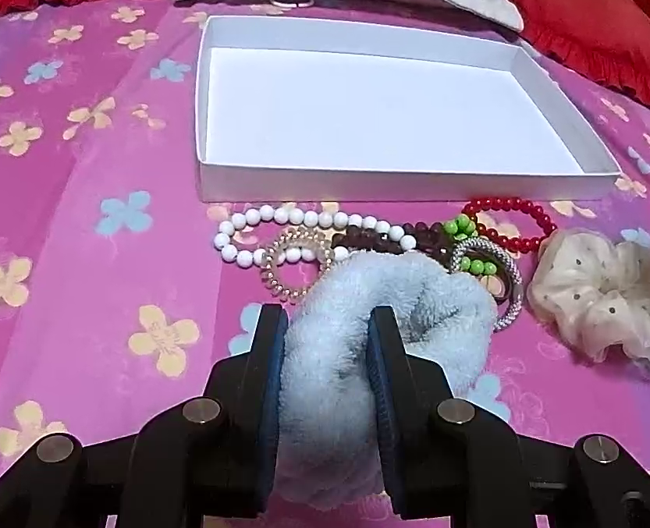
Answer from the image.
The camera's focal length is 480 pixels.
The extra depth of the spot at (506,62) over the spot at (217,113) is 12.6 centimetres.
The extra depth of the spot at (571,97) over the spot at (612,186) is 8.2 centimetres.
From the lens, the spot at (94,203) is about 28.1 centimetres away.
Along the camera's viewing axis, the spot at (255,167) is 27.8 centimetres out.
Along the camera's viewing axis, the spot at (84,273) is 25.1 centimetres out.
The Euclidean distance from the spot at (571,97) to the spot at (612,186) measures 14.2 centimetres.
